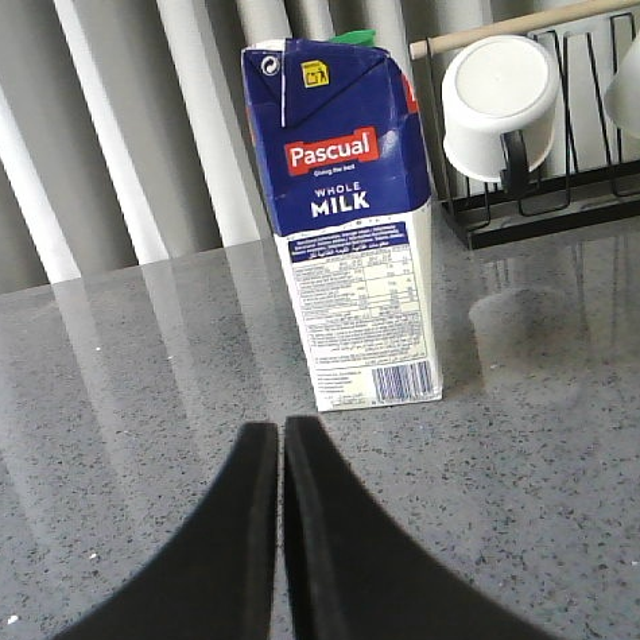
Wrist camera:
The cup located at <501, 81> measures 87 millimetres across.
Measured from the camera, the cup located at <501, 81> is 523 millimetres away.
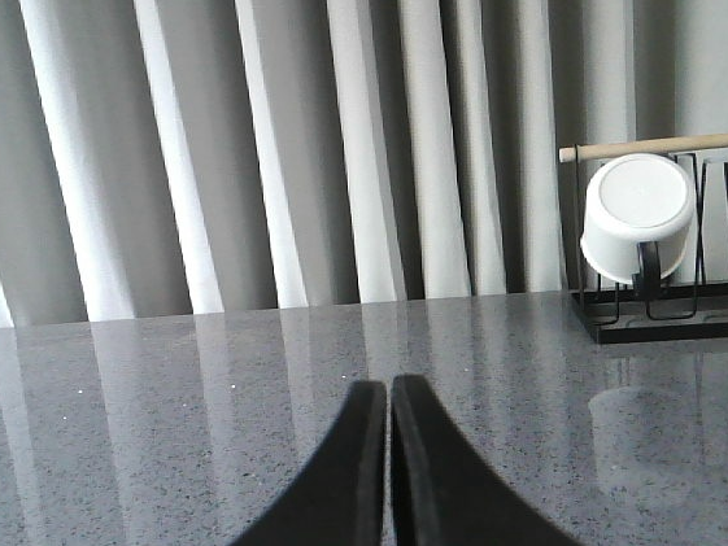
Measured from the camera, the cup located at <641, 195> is 549 millimetres away.
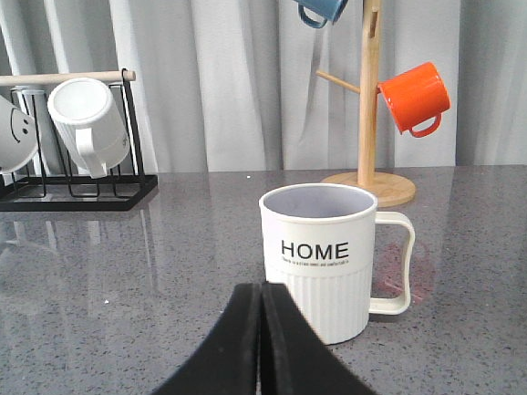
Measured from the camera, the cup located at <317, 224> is 282 millimetres away.
